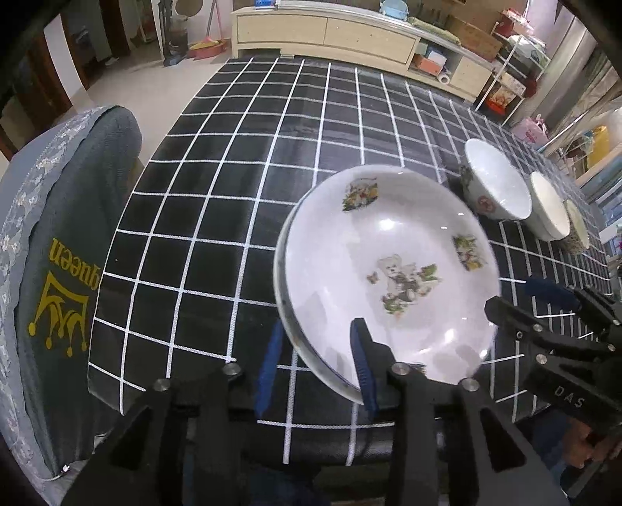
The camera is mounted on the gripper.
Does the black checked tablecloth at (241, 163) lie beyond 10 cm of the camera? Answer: yes
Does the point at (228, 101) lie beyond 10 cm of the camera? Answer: yes
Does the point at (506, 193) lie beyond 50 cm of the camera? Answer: no
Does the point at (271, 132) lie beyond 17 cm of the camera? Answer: yes
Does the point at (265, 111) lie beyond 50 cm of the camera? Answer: no
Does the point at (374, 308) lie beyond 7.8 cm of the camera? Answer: yes
